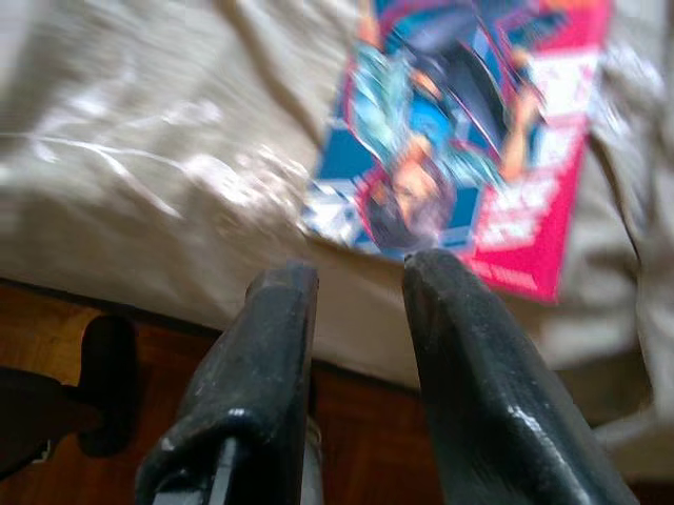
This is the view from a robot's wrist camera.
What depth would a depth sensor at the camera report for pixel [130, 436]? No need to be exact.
Around 64 cm
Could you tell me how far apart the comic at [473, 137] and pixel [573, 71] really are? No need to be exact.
Around 8 cm
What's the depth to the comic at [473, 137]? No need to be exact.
Around 24 cm
